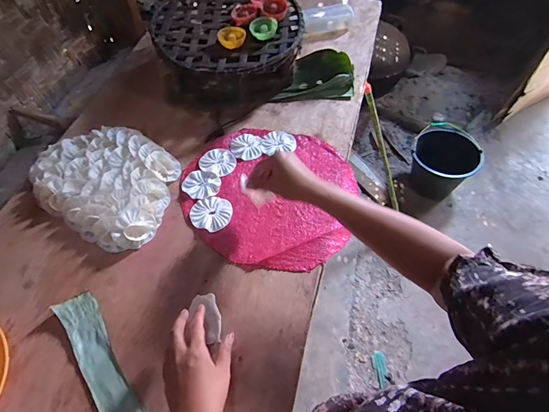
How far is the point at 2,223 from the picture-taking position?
650mm

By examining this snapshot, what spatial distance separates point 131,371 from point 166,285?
0.14 metres

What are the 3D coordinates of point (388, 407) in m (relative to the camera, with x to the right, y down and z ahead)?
(0.109, 0.192, 0.315)

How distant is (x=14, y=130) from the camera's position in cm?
84.2

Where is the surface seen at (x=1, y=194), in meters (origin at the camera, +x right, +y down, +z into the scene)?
(-0.652, -0.027, 0.790)

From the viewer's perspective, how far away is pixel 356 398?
0.49 m

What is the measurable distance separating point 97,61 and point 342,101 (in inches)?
30.75

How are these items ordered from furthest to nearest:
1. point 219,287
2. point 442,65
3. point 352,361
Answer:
1. point 442,65
2. point 352,361
3. point 219,287

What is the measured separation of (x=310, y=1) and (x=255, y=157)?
27.11 inches

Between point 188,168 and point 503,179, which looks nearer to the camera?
point 188,168

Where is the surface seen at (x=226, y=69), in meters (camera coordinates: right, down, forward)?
(-0.104, -0.294, 0.712)

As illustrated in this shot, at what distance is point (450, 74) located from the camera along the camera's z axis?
7.039 ft

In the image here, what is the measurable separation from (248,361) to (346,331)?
40.45 inches

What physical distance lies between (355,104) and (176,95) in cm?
44.0

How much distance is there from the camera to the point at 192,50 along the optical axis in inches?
29.53

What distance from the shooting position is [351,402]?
0.49m

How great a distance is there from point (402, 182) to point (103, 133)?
5.075 ft

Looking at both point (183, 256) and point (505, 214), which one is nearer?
point (183, 256)

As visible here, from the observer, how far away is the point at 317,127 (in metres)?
0.78

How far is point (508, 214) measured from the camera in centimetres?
171.8

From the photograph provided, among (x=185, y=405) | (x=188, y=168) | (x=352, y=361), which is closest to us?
(x=185, y=405)

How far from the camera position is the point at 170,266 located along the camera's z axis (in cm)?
60.2

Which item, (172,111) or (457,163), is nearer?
(172,111)
